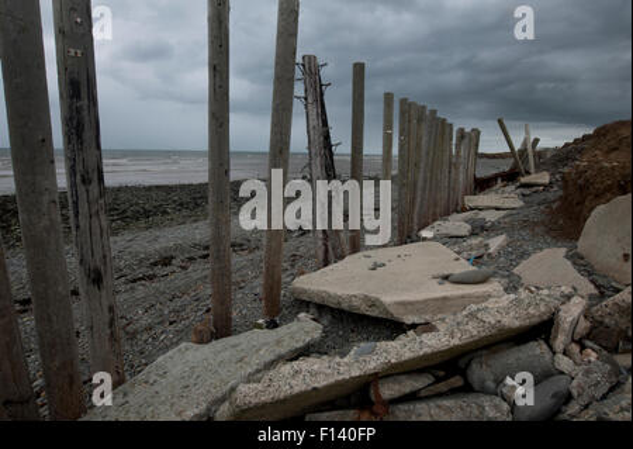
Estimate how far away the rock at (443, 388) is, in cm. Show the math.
Edges: (417, 397), (463, 379)
True size ~ 30.0 cm
Apparent size = sqrt((463 - 417)**2 + (397 - 379)**2) = 49 px
Focal length ~ 410 px
Distance = focal length * true size / apparent size = 410 * 30.0 / 49 = 251.0 cm
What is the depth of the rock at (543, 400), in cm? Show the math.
Edges: (519, 420), (566, 375)
True size ~ 35.0 cm
Apparent size = sqrt((566 - 519)**2 + (420 - 375)**2) = 65 px
Distance = focal length * true size / apparent size = 410 * 35.0 / 65 = 220.8 cm
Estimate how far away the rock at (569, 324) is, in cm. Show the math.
Edges: (578, 295), (554, 352)
True size ~ 38.2 cm
Apparent size = sqrt((578 - 554)**2 + (352 - 295)**2) = 62 px
Distance = focal length * true size / apparent size = 410 * 38.2 / 62 = 252.6 cm
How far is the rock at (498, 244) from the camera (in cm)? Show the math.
Edges: (506, 234), (486, 254)
True size ~ 31.8 cm
Apparent size = sqrt((506 - 486)**2 + (254 - 234)**2) = 28 px
Distance = focal length * true size / apparent size = 410 * 31.8 / 28 = 465.6 cm
